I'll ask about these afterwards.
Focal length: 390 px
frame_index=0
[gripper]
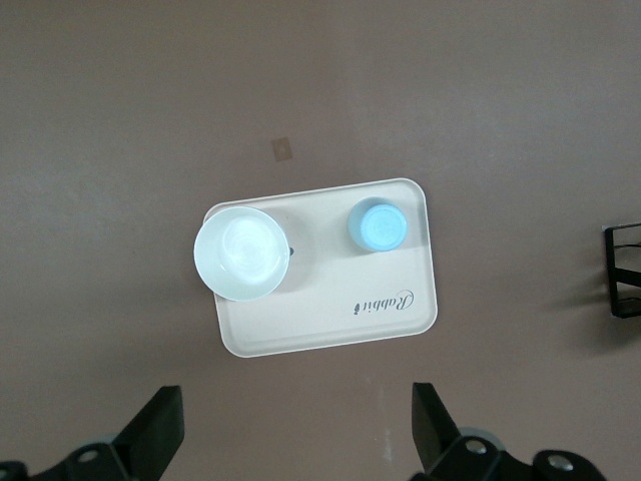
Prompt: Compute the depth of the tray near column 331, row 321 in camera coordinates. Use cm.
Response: 55.2 cm

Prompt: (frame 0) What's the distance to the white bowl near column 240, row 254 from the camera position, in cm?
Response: 52.6 cm

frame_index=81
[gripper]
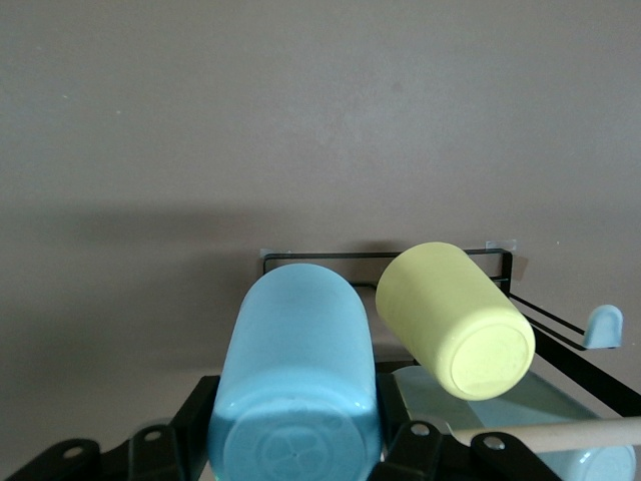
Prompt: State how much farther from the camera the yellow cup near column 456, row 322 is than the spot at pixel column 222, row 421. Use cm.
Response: 9.1 cm

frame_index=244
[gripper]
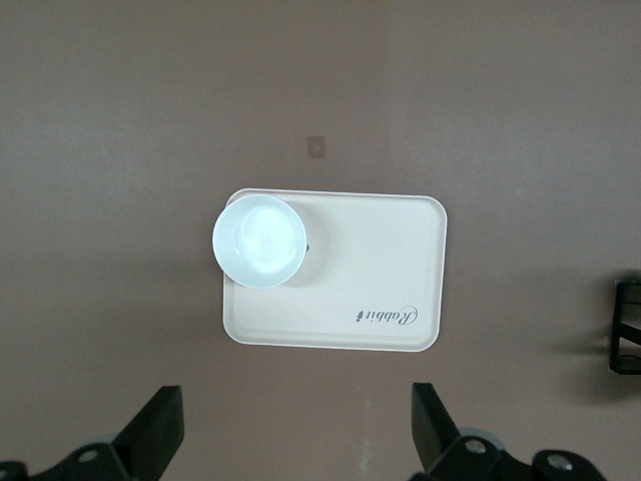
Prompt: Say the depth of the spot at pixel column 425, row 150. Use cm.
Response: 53.2 cm

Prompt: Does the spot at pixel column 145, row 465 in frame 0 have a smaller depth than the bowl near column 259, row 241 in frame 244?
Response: yes

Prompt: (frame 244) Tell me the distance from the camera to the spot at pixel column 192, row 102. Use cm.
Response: 52.9 cm

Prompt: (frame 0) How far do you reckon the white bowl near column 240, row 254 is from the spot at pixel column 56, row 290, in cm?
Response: 27.0 cm

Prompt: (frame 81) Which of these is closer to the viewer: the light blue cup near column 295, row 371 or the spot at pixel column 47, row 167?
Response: the light blue cup near column 295, row 371

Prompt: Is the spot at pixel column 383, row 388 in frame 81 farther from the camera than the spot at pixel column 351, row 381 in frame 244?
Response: no

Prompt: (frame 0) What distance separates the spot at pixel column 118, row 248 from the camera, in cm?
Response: 53.7 cm

